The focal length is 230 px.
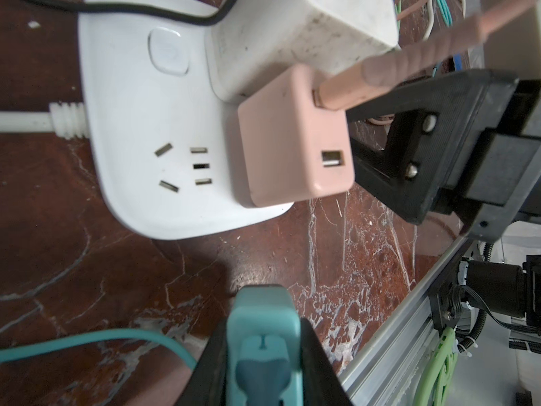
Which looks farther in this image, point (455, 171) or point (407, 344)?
point (407, 344)

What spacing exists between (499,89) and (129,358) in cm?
18.8

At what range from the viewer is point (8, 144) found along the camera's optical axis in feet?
0.278

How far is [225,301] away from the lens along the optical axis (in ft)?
0.439

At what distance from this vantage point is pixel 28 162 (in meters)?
0.088

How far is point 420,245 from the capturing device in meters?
0.290

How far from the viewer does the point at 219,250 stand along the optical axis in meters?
0.133

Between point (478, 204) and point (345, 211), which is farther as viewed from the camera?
point (345, 211)

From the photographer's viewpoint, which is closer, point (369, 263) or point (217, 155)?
point (217, 155)

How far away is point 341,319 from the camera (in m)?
0.194

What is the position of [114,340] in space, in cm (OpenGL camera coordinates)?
(-7.0, -5.8, -10.1)

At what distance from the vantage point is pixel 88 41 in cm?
7.7

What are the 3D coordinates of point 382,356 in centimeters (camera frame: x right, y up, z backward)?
(10.9, -14.0, -22.5)

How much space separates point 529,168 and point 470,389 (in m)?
0.450

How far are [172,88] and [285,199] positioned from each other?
0.207ft

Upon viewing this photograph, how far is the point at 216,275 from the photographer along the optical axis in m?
0.131

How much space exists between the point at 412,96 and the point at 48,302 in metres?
0.174

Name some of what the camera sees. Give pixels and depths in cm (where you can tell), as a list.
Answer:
- white socket (154, 140): 8.8 cm
- pink cable (417, 52)
- red marble floor (13, 218): 8.5 cm
- pink adapter (295, 140): 7.2 cm
- white charger (295, 34): 6.8 cm
